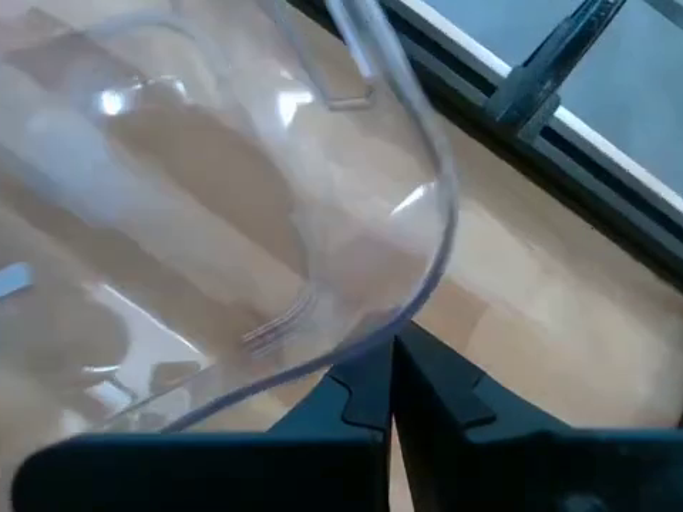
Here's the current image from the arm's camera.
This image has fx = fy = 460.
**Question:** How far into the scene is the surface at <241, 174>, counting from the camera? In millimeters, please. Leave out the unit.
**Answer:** 196

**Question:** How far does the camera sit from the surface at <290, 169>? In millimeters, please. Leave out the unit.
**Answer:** 201

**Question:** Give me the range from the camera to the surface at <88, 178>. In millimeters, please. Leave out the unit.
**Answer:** 188

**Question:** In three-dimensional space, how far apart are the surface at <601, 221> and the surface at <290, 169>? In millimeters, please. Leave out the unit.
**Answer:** 143

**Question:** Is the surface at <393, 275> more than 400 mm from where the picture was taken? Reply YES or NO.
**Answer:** NO.

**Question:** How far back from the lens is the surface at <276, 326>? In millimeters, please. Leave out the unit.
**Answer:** 185

